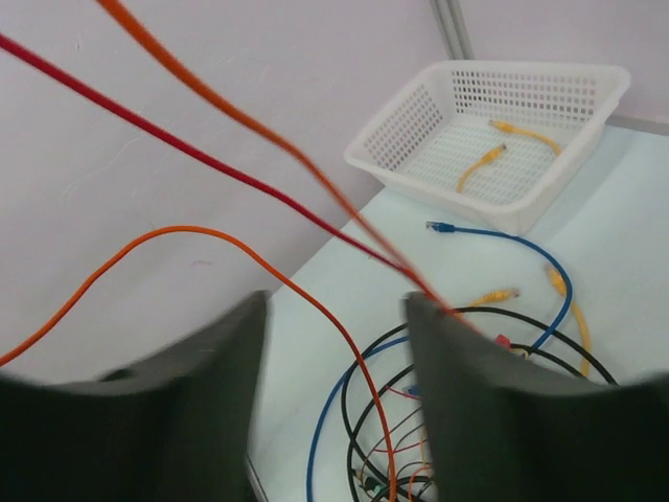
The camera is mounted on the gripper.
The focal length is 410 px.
Query: Depth check: which is nearer the camera, the point at <393, 90> or the point at <307, 461>?
Result: the point at <307, 461>
Query: Depth check: which is nearer the camera, the point at <33, 293> or the point at <469, 429>?
Result: the point at <469, 429>
Query: What's the spatial distance between the point at <469, 429> and the point at <348, 344>? (in centimeters)
Result: ~51.7 cm
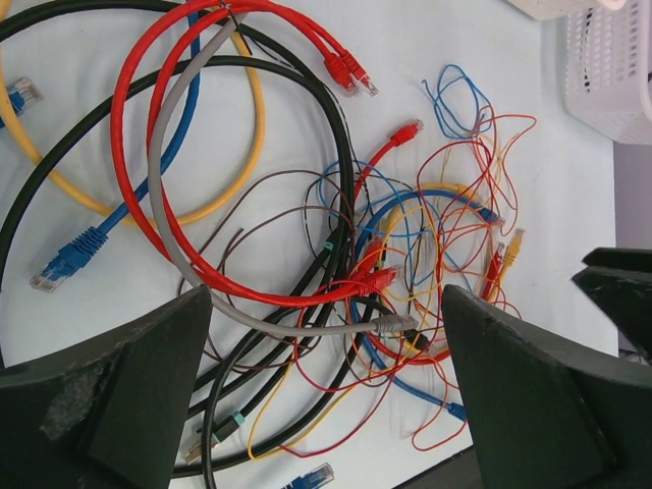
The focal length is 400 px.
Query: Depth check: which is nearer the camera, the point at <606, 197> or the point at <455, 201>?
Result: the point at <455, 201>
Query: Depth check: which is nearer the camera, the point at <488, 411> or the point at <162, 82>?
Result: the point at <488, 411>
Query: What's the spatial distance between the point at <155, 344> and the point at <455, 201>? (in centimeters)
Result: ~36.6 cm
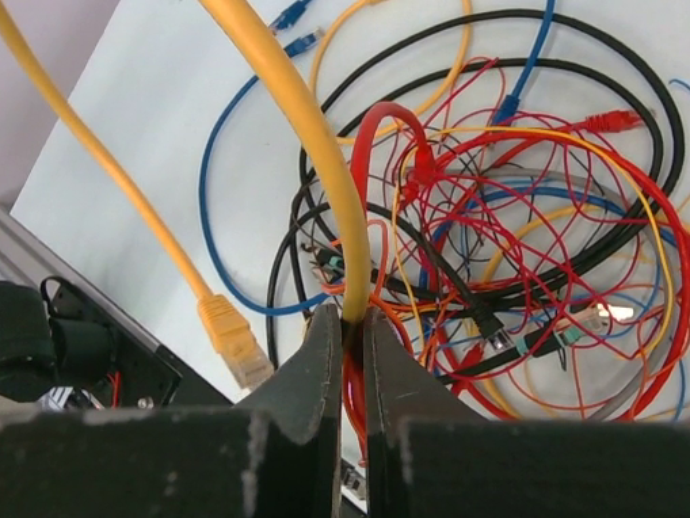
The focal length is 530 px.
Query: Depth check: which is nearer the camera, the point at <220, 251> or the point at <53, 281>?
Result: the point at <220, 251>
Query: Depth check: which is nearer the camera, the point at <92, 200> or the point at <332, 53>?
Result: the point at <332, 53>
Query: What's the spatial distance between the point at <639, 25> and the point at <205, 379>? (in centimeters)
Result: ~45.0 cm
